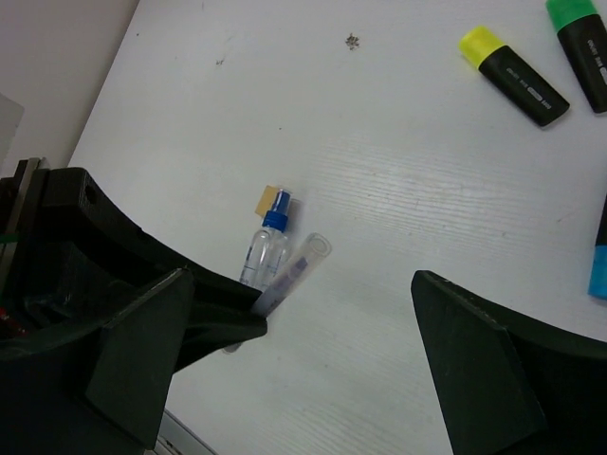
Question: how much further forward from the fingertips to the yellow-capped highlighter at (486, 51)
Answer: about 0.226 m

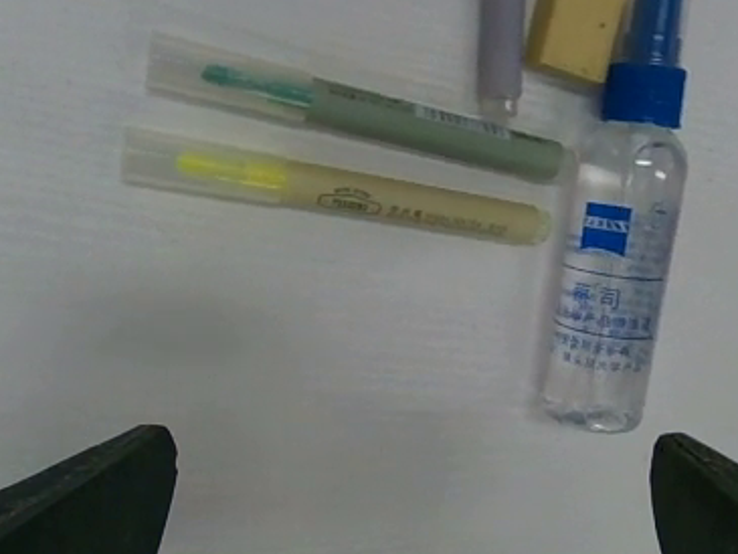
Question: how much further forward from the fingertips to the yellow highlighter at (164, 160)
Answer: about 0.075 m

